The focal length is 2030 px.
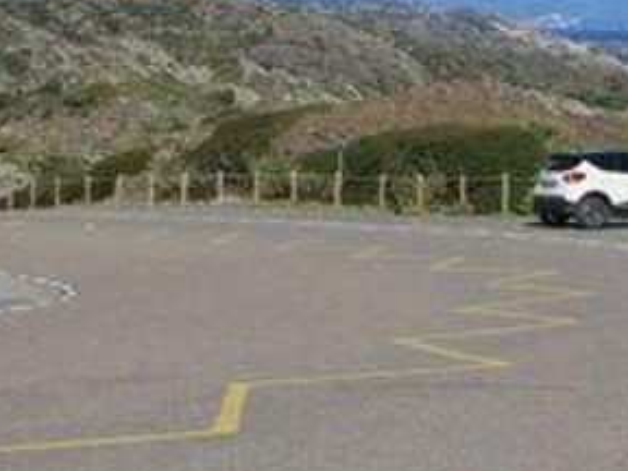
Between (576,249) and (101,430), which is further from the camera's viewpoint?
(576,249)

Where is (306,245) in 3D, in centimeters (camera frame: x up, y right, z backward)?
(-17, -13, -3548)

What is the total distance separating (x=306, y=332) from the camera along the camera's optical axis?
62.6 feet

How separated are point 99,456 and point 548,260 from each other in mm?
18819

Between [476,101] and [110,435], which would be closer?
[110,435]

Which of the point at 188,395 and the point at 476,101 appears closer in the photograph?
the point at 188,395

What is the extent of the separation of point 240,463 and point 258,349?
6.16 metres

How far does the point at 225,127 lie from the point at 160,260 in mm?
41767

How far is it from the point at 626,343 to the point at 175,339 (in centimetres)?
410

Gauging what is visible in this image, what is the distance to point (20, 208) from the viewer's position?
72052 millimetres

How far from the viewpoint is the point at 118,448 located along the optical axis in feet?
39.0

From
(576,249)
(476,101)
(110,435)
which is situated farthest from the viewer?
(476,101)

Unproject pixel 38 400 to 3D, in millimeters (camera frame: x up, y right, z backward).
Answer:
(-1128, -1880, -14106)

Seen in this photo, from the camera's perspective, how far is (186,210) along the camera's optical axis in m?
55.2

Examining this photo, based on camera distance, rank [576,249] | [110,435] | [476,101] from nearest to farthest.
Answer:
[110,435] → [576,249] → [476,101]

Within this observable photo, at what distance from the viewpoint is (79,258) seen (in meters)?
34.3

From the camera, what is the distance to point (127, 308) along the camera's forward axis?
22.6 m

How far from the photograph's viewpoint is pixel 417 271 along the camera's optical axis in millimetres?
27973

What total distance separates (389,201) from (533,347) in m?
35.4

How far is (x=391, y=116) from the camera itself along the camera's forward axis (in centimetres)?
6560

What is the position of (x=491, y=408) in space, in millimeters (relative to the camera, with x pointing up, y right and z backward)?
(-1155, 1182, -13492)

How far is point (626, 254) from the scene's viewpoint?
31162 millimetres

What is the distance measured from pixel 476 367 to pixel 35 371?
342 cm
